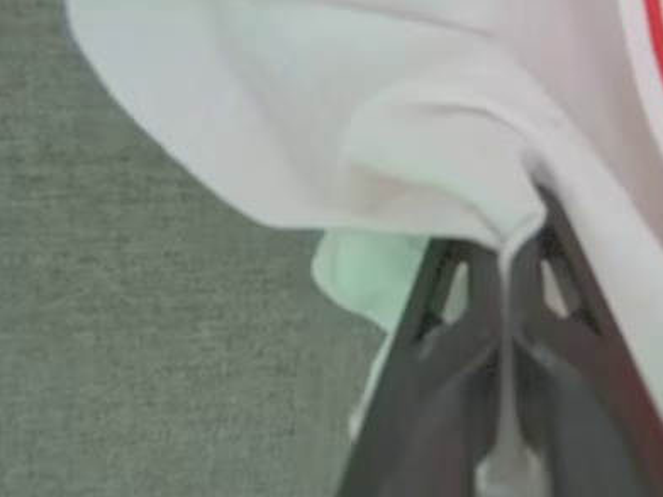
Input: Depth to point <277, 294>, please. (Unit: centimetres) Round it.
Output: 14 centimetres
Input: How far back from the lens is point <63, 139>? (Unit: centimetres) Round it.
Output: 12 centimetres
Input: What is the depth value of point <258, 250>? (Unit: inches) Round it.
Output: 5 inches
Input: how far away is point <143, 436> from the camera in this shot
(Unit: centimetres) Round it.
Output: 15 centimetres
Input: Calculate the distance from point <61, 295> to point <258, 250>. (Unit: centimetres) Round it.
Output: 3 centimetres
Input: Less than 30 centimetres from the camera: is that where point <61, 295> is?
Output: yes
